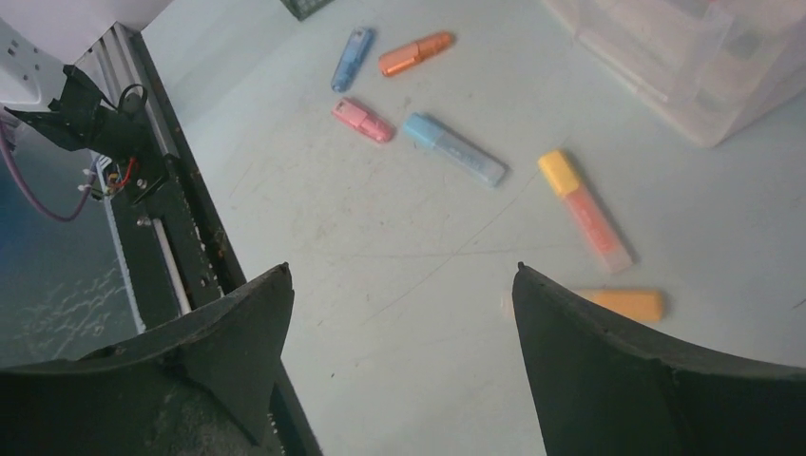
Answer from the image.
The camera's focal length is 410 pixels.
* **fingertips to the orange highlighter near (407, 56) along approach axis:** 35.2cm
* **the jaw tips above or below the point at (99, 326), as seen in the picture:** Above
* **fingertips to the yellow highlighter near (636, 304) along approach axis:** 6.4cm
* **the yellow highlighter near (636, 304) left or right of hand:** Right
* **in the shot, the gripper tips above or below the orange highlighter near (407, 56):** Below
